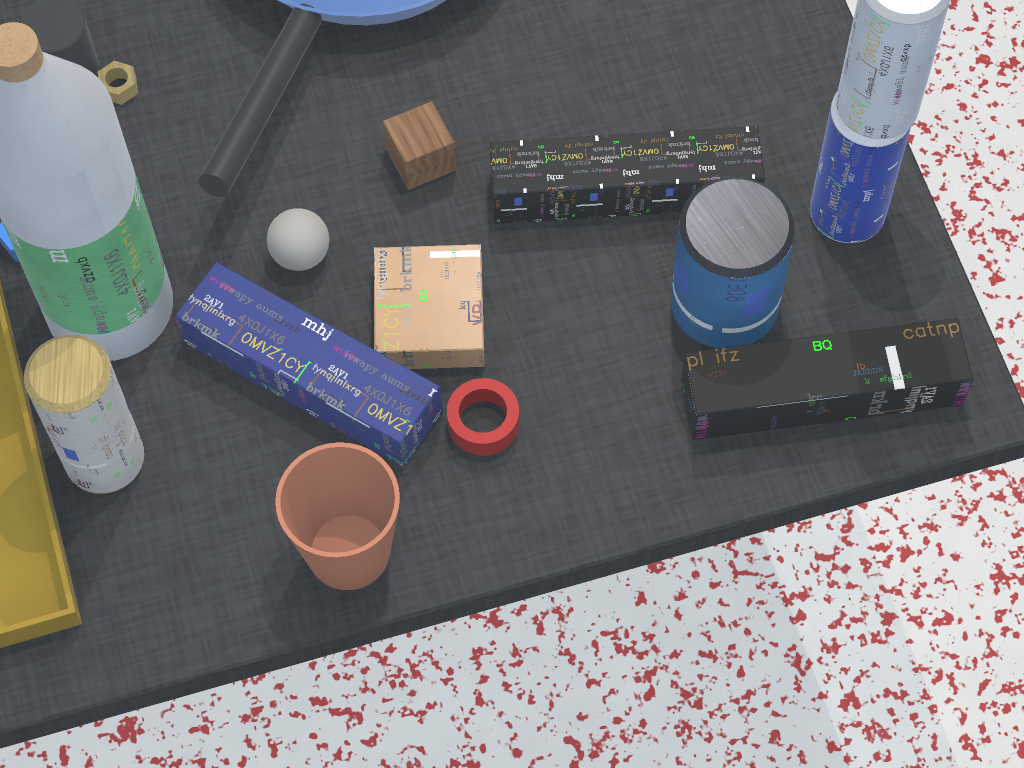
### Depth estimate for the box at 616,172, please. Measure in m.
It's 1.51 m away.

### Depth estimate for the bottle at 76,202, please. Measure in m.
It's 1.32 m away.

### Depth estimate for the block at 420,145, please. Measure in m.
It's 1.52 m away.

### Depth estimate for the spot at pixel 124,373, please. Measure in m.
It's 1.49 m away.

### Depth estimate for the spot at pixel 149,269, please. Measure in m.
It's 1.44 m away.

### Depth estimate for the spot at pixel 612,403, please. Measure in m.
It's 1.48 m away.

